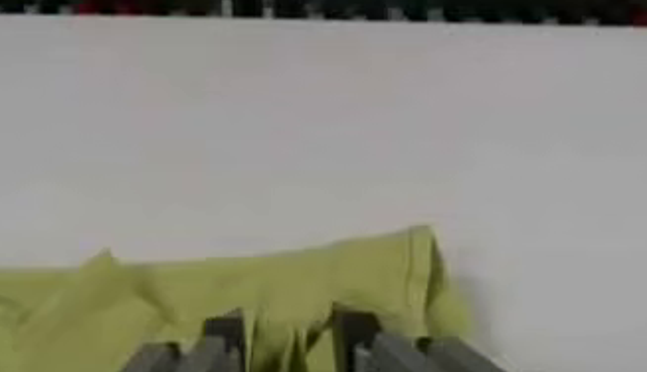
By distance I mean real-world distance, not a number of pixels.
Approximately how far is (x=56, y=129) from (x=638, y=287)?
0.35 meters

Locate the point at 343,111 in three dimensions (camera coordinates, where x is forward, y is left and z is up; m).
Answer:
(0.459, -0.013, 0.052)

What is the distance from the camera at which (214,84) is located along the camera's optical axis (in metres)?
0.49

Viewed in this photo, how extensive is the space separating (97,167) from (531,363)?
0.26 meters

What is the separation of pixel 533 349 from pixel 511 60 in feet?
1.02

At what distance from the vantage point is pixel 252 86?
48.6 centimetres

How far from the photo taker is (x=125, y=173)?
0.38 m

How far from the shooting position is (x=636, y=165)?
41.8cm

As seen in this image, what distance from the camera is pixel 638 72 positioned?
528 mm

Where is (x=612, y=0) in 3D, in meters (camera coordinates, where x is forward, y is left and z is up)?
(1.247, -0.530, 0.341)

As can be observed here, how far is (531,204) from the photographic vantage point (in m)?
0.38

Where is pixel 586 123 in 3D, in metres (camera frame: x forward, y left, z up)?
(0.458, -0.178, 0.042)

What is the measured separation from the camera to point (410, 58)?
0.54 meters

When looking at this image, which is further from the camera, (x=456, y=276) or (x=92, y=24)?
(x=92, y=24)

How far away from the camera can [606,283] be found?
32.5 centimetres

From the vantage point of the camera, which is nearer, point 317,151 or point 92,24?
point 317,151

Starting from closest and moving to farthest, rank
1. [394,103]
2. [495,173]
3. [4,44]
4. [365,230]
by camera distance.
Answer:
[365,230]
[495,173]
[394,103]
[4,44]

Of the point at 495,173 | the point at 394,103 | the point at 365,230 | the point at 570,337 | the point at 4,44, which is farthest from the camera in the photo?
the point at 4,44

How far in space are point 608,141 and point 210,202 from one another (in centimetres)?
26.2

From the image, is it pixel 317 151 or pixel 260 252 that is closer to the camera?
pixel 260 252

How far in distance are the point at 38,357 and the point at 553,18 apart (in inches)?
47.30

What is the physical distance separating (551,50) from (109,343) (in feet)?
1.46

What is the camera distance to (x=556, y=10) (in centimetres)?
126.9
